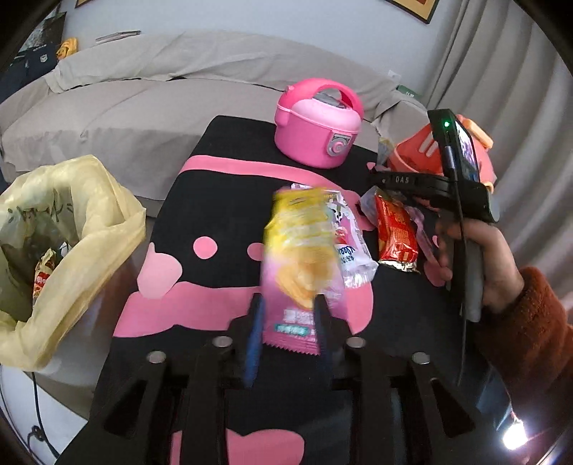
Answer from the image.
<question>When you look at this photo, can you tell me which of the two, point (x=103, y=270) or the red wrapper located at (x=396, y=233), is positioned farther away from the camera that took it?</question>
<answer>My answer is the red wrapper located at (x=396, y=233).</answer>
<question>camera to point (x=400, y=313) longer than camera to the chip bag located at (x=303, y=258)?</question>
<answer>Yep.</answer>
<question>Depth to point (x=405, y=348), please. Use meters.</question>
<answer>Somewhere near 0.158 m.</answer>
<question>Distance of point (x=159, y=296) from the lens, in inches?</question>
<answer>Estimated at 5.1 in.</answer>
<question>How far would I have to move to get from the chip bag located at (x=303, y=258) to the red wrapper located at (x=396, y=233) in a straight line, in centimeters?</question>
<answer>Best guess: 12.0 cm.</answer>
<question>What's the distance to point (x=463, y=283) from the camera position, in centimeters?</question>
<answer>15.9 cm.</answer>
